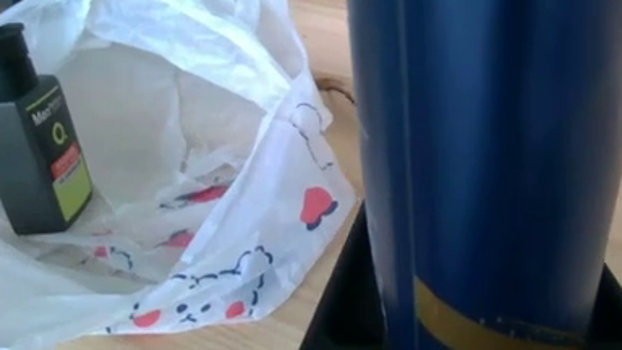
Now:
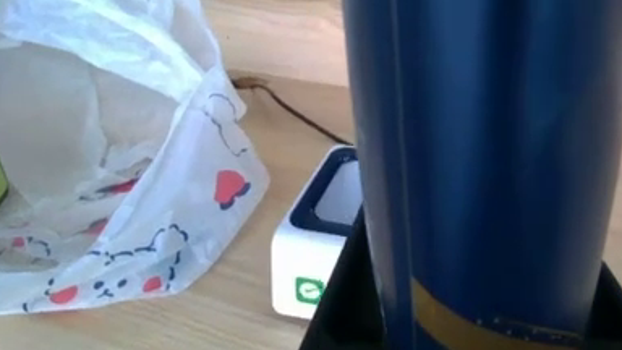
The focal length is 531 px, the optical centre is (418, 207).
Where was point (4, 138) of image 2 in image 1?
[90, 141]
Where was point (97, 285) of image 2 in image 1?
[181, 309]
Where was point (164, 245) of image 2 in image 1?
[249, 268]
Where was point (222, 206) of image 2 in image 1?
[309, 226]
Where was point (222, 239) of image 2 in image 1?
[306, 261]
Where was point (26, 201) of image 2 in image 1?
[109, 206]
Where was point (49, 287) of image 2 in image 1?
[134, 311]
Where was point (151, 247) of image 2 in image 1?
[236, 270]
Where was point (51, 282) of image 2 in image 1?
[136, 306]
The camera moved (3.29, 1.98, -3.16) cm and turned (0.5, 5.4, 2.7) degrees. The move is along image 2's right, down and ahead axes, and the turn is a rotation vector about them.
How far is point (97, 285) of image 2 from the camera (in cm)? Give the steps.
Match in image 1: (181, 309)
Lens distortion: small
Without the rotation = (181, 309) rotated by (-0.5, -5.4, -2.7) degrees = (123, 332)
Disparity in y = 332 - 285 = 47 px
Pixels from centre = 332 - 207 = 125 px
Depth = (focal length * move down - pixels from centre * move ahead) / disparity = (531 * 1.98 - 125 * (-3.16)) / 47 = (1051.38 - (-395)) / 47 = 1446.38 / 47 = 30.8 cm
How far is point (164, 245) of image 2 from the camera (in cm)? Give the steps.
Match in image 1: (249, 268)
Lens distortion: small
Without the rotation = (249, 268) rotated by (-0.5, -5.4, -2.7) degrees = (195, 284)
Disparity in y = 284 - 245 = 39 px
Pixels from centre = 284 - 207 = 77 px
Depth = (focal length * move down - pixels from centre * move ahead) / disparity = (531 * 1.98 - 77 * (-3.16)) / 39 = (1051.38 - (-243.32)) / 39 = 1294.7 / 39 = 33.2 cm
